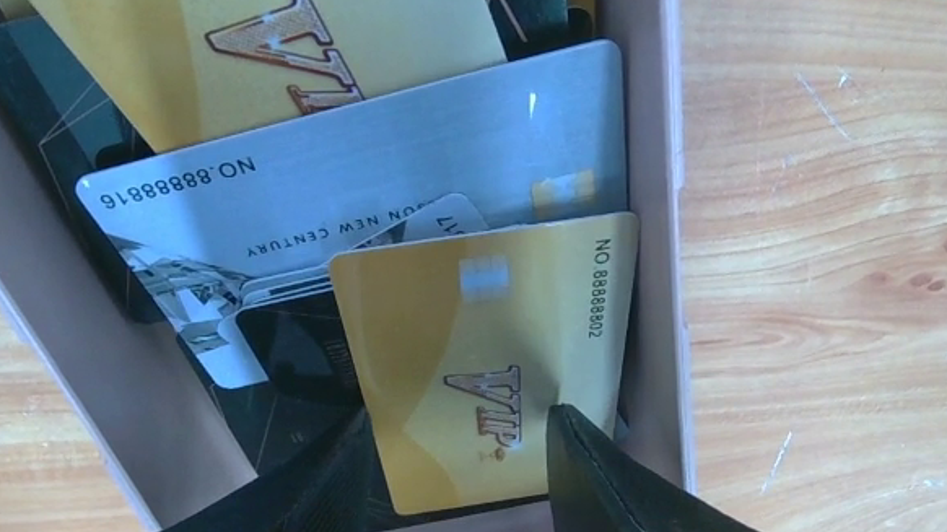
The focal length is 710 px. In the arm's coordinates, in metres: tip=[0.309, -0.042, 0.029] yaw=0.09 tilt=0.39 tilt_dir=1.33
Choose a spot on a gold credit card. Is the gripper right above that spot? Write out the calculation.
Gold credit card: pixel (482, 314)
Spot straight below the gripper: (459, 405)
Offset right in the image ≈ 0.003 m
Offset up in the image ≈ 0.026 m
Image right, in the arm's axes = (cos(yaw), sin(yaw)) = (cos(0.09), sin(0.09)) = (0.996, 0.090)
Image up, in the arm's axes = (-sin(yaw), cos(yaw)) = (-0.090, 0.996)
Move = offset right * image right + offset up * image up = 0.003 * (0.996, 0.090) + 0.026 * (-0.090, 0.996) = (0.001, 0.026) m
New position = tip + move = (0.309, -0.042) + (0.001, 0.026) = (0.310, -0.016) m
Distance to move = sqrt(0.001^2 + 0.026^2) = 0.026 m
Lined up (within 0.02 m)? 0.026 >= 0.02, so no
